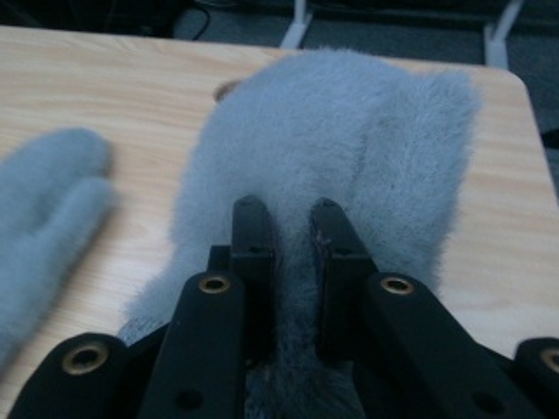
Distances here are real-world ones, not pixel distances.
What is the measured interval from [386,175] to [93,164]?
0.240 metres

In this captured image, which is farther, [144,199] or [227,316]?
[144,199]

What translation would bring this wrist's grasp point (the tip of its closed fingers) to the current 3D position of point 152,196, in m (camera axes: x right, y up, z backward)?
(-0.095, 0.016, -0.168)

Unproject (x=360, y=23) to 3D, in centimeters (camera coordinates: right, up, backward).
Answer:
(33.3, 77.2, -160.2)

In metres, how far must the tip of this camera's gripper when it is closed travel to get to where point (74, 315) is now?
0.175

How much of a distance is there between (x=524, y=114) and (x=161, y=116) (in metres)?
0.316

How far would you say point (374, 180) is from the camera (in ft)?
0.323

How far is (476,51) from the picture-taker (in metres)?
1.468

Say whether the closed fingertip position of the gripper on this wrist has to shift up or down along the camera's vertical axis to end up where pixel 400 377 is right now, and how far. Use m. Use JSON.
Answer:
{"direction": "down", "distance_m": 0.017}

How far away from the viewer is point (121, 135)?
0.323 m

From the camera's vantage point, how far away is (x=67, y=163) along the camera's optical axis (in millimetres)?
262

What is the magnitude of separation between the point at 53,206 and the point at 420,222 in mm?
232

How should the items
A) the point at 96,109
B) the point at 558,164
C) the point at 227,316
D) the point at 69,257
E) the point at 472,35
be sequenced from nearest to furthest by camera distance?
the point at 227,316
the point at 69,257
the point at 96,109
the point at 558,164
the point at 472,35

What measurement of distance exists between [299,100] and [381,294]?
5.8 centimetres

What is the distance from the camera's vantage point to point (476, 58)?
144.2 centimetres

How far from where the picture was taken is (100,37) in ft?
1.412

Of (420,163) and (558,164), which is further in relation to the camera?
(558,164)

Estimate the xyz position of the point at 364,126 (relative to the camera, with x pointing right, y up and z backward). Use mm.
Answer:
(22, 21, -100)

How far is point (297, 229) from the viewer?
92mm

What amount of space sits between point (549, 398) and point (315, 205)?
0.179 feet

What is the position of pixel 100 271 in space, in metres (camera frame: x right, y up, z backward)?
(-0.118, -0.041, -0.240)

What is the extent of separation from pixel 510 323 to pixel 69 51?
0.483 meters

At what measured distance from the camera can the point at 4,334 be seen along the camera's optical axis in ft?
0.631

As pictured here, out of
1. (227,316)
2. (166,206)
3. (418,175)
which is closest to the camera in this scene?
(227,316)

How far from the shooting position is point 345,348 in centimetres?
8.0

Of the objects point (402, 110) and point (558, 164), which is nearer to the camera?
point (402, 110)

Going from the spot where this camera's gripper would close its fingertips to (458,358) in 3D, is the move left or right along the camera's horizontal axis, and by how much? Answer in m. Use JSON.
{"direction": "right", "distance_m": 0.026}
